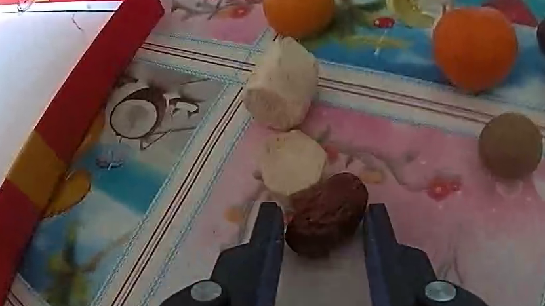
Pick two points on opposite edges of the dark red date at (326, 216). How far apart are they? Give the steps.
Actual size ≈ 2.1 cm
Opposite edges: (311, 186), (342, 246)
Apparent size = √((342 - 311)² + (246 - 186)²) = 68 px
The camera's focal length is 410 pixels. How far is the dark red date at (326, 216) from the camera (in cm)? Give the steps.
Distance from the camera = focal length · actual size / apparent size = 410 · 2.1 / 68 = 12.7 cm
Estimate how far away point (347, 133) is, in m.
0.150
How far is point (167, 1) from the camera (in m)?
0.229
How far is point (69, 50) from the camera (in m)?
0.209
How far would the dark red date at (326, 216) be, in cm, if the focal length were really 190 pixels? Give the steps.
Distance from the camera = focal length · actual size / apparent size = 190 · 2.1 / 68 = 5.9 cm
